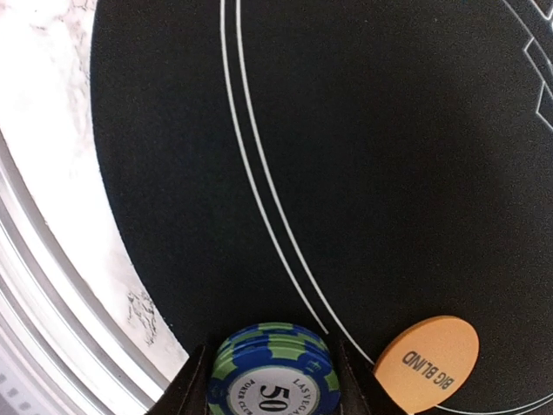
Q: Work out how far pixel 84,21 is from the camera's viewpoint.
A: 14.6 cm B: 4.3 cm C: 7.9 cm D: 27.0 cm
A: C: 7.9 cm
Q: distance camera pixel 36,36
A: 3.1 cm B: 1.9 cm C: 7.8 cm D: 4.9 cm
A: C: 7.8 cm
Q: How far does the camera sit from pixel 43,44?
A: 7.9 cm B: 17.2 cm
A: A: 7.9 cm
